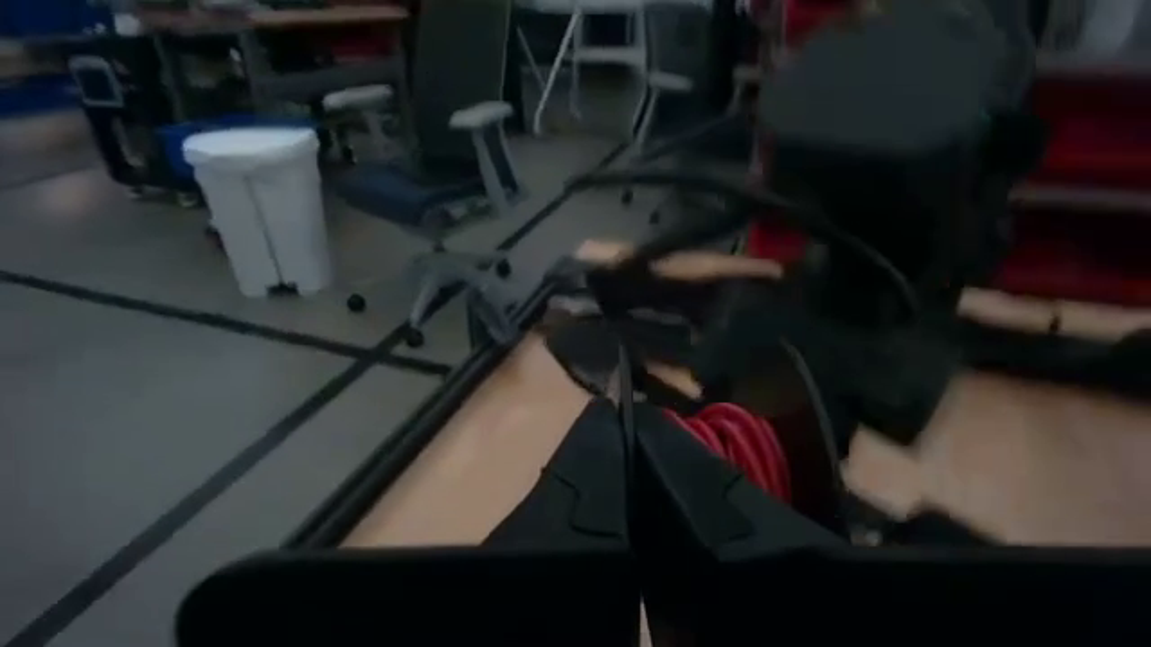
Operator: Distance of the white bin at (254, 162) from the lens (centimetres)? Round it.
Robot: Looks like 205 cm.
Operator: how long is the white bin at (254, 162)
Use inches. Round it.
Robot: 25 in end to end.
